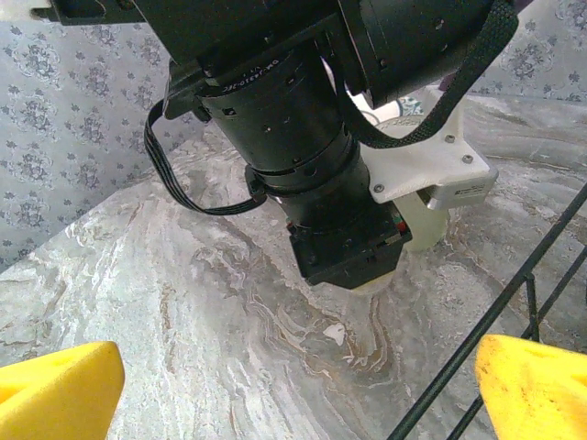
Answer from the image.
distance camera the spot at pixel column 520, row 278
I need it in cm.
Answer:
18.3 centimeters
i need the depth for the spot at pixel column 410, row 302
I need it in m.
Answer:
0.321 meters
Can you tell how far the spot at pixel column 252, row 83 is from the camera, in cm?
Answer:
13.3 centimeters
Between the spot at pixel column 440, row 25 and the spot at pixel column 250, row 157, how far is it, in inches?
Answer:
3.7 inches
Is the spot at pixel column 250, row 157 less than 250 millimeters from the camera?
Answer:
yes
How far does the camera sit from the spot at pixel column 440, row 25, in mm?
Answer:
129 millimeters
